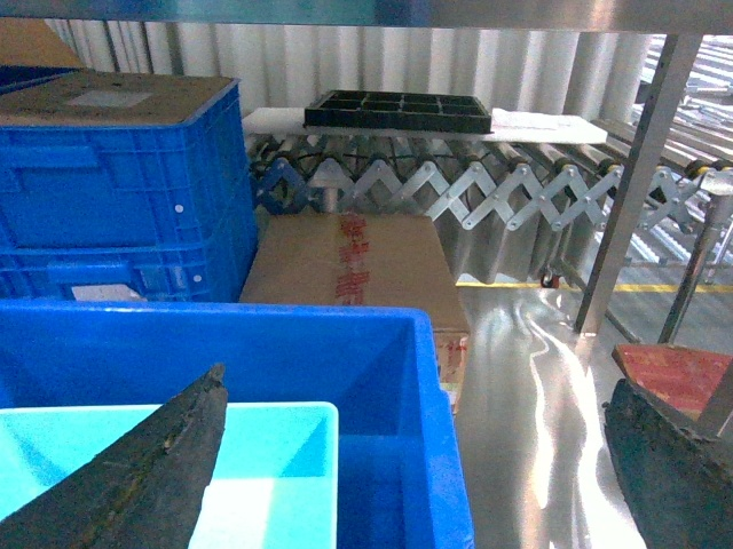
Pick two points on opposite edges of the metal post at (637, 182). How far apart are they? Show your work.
Physical span ≈ 5.2 cm
Opposite edges: (621, 177), (649, 187)
Apparent span = √((649 − 621)² + (187 − 177)²) = 30 px
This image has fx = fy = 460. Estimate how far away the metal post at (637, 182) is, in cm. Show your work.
Distance = focal length × physical span ÷ apparent span = 460 × 5.2 ÷ 30 = 79.7 cm
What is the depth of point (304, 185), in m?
1.069
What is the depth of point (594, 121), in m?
1.475
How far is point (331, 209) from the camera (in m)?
1.064
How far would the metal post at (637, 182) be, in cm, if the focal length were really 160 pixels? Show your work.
Distance = focal length × physical span ÷ apparent span = 160 × 5.2 ÷ 30 = 27.7 cm
